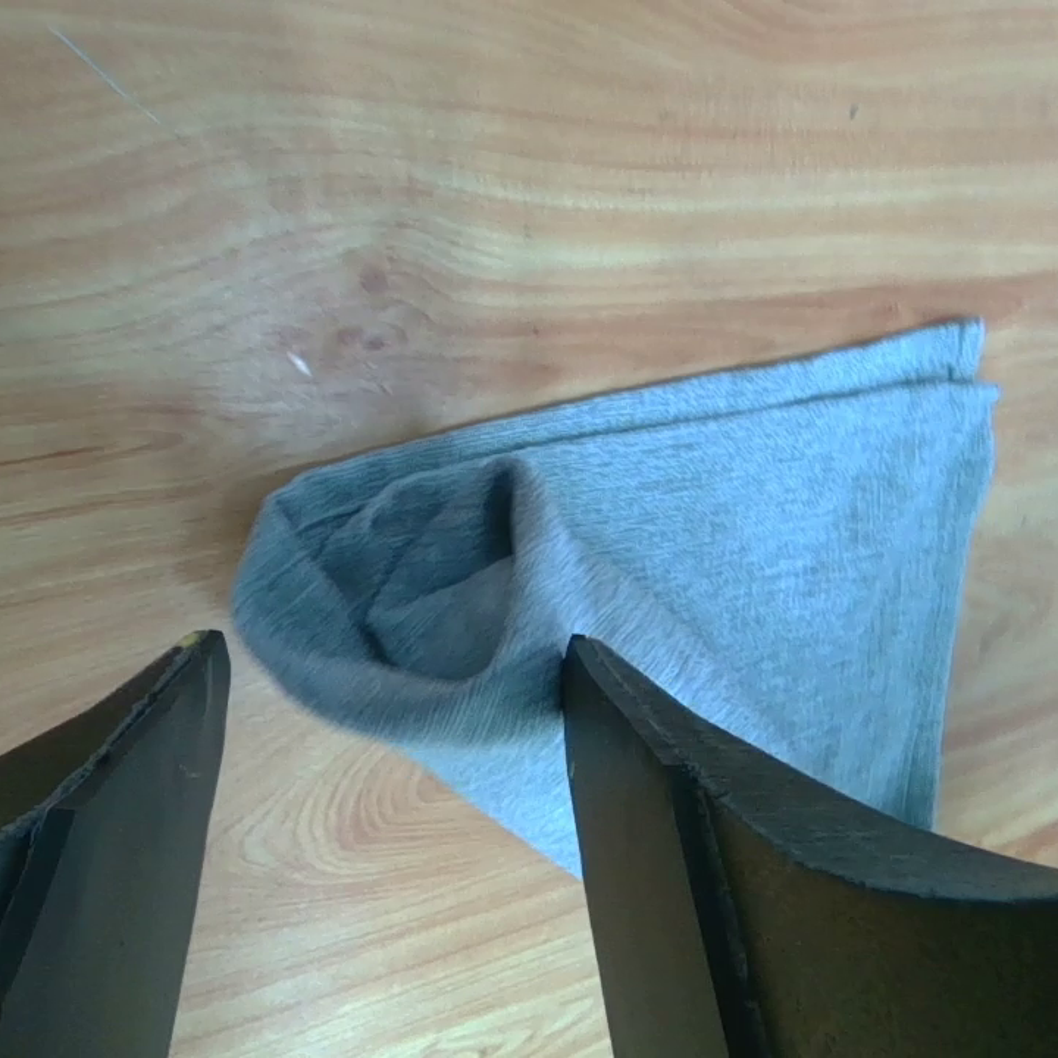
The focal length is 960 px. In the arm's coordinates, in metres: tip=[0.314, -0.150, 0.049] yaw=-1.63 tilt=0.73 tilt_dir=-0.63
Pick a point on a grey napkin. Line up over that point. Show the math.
Grey napkin: pixel (716, 519)
Where the gripper would land: (311, 589)
Gap right in the picture: about 0.104 m
Gap up in the picture: about 0.001 m
Picture right, in the arm's axes = (cos(yaw), sin(yaw)) = (cos(-1.63), sin(-1.63)) = (-0.059, -0.998)
Picture up, in the arm's axes = (-sin(yaw), cos(yaw)) = (0.998, -0.059)
Move = gap right * picture right + gap up * picture up = 0.104 * (-0.059, -0.998) + 0.001 * (0.998, -0.059) = (-0.005, -0.104) m
Goal = tip + move = (0.314, -0.150) + (-0.005, -0.104) = (0.309, -0.254) m
Distance to move = sqrt((-0.005)^2 + (-0.104)^2) = 0.104 m
Lined up to begin with (within 0.02 m)? 0.104 >= 0.02, so no
